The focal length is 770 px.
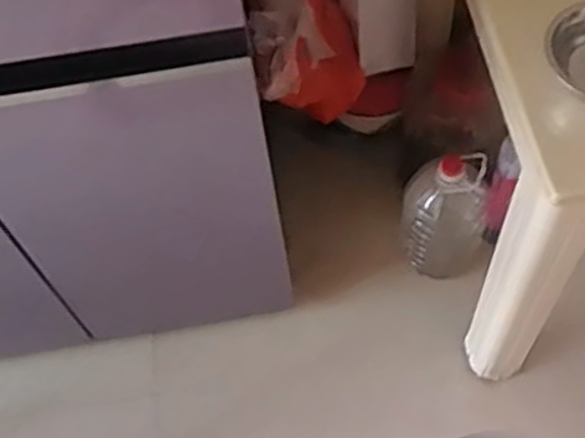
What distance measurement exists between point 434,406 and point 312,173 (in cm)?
66.3

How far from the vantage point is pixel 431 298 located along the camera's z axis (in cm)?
162.1

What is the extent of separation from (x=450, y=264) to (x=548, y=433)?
0.38 metres

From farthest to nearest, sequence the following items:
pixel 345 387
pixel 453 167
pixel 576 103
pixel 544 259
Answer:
pixel 345 387 → pixel 453 167 → pixel 544 259 → pixel 576 103

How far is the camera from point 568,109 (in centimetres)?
97.6

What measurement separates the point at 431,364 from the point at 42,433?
85.3 cm

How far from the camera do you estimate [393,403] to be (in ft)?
5.19

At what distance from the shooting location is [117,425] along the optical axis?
5.452 feet

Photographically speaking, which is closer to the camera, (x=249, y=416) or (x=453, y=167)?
(x=453, y=167)

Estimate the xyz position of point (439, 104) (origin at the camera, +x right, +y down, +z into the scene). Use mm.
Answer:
(294, -229, 1530)

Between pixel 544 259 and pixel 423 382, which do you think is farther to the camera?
pixel 423 382

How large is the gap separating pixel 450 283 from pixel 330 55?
0.54 metres

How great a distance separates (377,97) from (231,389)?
703mm

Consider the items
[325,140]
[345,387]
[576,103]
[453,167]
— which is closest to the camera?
[576,103]

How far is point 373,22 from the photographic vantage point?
5.101 feet

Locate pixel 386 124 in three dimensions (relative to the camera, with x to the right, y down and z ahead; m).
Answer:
(0.206, -0.209, 1.691)

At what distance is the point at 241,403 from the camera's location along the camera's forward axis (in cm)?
165.1

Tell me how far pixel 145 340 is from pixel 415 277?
623 mm

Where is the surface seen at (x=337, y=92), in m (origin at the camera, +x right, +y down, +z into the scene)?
(0.093, -0.262, 1.585)

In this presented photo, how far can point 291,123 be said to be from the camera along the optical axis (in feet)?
6.20

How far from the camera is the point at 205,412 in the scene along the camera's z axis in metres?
1.65

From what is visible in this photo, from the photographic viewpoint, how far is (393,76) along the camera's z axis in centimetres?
162.9

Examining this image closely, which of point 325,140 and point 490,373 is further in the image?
point 325,140
